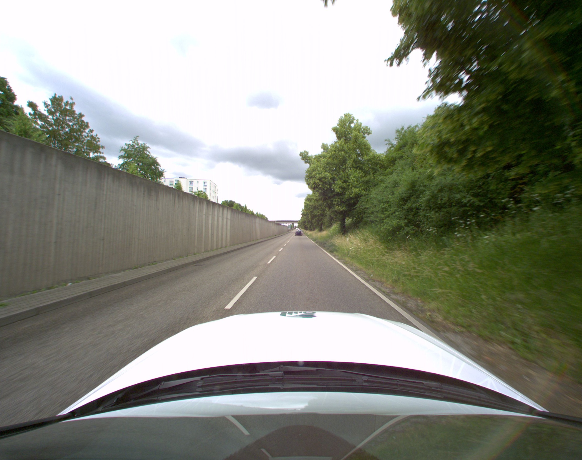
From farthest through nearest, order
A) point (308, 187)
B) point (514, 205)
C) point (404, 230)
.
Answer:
point (308, 187) → point (404, 230) → point (514, 205)

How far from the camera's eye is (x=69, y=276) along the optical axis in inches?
222

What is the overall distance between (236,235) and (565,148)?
65.8 ft

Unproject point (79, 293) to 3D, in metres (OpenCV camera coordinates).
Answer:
(-4.87, 1.45, 4.92)

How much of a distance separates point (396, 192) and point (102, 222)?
37.5ft

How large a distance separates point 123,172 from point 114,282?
3638 mm

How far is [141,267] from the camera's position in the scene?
816cm

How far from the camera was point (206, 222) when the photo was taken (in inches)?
548

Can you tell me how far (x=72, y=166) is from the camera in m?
5.65

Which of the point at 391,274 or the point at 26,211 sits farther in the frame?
the point at 391,274

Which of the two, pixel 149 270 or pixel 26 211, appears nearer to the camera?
pixel 26 211

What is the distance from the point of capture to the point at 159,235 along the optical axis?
9237 millimetres

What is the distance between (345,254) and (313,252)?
3034mm

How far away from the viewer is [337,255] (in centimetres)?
1340

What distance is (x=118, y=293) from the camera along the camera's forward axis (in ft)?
18.0

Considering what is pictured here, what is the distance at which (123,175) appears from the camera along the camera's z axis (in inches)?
286

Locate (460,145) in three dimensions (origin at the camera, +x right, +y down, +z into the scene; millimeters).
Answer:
(2496, -1242, 3283)

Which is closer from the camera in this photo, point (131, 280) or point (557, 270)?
point (557, 270)

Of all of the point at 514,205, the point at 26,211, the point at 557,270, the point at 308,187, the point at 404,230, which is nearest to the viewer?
the point at 557,270

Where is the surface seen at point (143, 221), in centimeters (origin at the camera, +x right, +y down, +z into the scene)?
(-578, -28, 830)

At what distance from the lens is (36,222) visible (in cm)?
487

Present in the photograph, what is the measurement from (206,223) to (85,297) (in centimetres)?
917

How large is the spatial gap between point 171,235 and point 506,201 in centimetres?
1240
